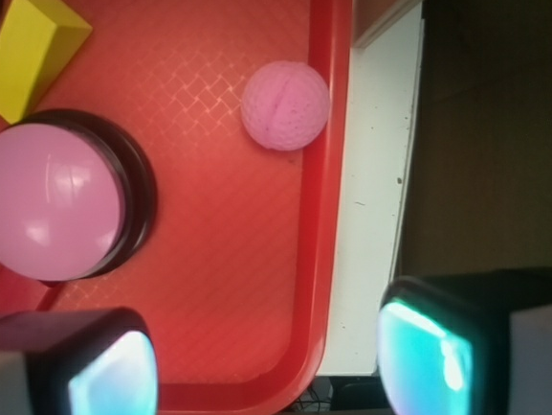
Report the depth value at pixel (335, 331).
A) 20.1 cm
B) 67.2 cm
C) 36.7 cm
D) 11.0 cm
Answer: A
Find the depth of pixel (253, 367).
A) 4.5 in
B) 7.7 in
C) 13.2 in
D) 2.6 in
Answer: B
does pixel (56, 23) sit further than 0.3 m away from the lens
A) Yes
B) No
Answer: B
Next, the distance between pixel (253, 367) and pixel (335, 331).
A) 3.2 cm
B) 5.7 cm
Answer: B
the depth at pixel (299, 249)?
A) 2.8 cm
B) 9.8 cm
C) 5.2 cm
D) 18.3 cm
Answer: D
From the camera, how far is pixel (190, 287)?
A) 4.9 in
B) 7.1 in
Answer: B
